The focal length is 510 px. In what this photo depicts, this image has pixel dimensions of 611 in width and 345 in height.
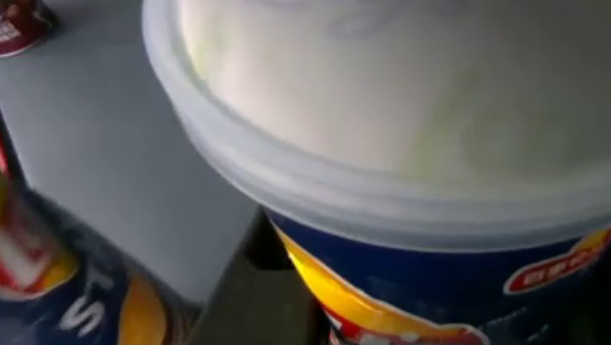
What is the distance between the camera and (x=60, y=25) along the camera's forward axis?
46.4cm

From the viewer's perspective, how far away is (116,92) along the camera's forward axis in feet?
1.335

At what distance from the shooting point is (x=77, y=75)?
0.424 meters

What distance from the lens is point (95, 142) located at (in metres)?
0.381

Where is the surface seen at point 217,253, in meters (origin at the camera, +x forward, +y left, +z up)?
(0.314, 0.050, -0.047)

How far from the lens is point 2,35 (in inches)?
17.04

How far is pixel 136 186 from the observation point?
35.4 centimetres

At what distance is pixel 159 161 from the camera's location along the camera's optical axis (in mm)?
361

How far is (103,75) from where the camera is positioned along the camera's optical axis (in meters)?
0.419

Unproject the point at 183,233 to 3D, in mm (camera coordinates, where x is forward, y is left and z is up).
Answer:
(327, 73, -36)

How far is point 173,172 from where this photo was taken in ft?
1.161

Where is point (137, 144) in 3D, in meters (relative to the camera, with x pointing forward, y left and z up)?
(0.374, 0.114, 0.020)
